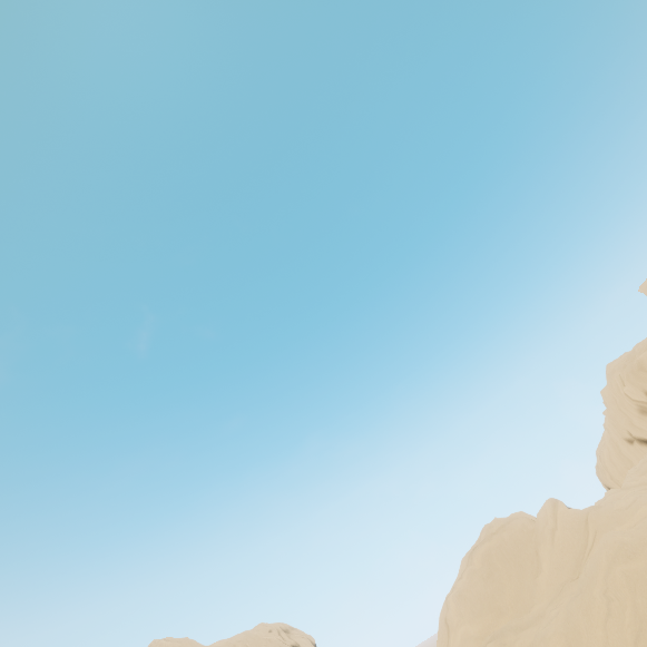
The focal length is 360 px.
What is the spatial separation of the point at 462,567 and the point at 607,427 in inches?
770

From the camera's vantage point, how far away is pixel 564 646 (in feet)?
41.6

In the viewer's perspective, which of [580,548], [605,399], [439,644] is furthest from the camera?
[605,399]

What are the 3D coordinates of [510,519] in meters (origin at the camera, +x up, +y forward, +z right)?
(-10.33, 18.77, 9.88)

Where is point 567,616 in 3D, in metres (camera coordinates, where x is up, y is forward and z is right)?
(-10.69, 13.00, 8.92)

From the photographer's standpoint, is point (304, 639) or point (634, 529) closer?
point (634, 529)

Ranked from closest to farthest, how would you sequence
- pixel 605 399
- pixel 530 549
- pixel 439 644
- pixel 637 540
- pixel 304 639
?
1. pixel 637 540
2. pixel 530 549
3. pixel 439 644
4. pixel 605 399
5. pixel 304 639

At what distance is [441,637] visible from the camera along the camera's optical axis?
18.6m

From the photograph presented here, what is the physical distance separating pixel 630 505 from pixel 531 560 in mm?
5448

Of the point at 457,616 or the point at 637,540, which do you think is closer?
the point at 637,540

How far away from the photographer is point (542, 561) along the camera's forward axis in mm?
16285

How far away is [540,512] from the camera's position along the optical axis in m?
17.4

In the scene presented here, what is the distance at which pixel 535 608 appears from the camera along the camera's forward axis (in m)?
15.4

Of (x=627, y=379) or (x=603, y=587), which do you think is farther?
(x=627, y=379)

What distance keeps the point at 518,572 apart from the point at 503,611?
1.84m

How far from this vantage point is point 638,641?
10480 mm

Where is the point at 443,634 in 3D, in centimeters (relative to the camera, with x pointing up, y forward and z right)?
(-1609, 1846, 625)

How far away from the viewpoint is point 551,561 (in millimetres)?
15870

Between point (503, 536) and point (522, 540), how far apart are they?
2.99ft

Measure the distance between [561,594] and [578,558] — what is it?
1592 millimetres

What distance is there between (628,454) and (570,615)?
21.8 m

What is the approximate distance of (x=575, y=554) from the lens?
50.0ft

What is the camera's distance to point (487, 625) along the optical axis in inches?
662
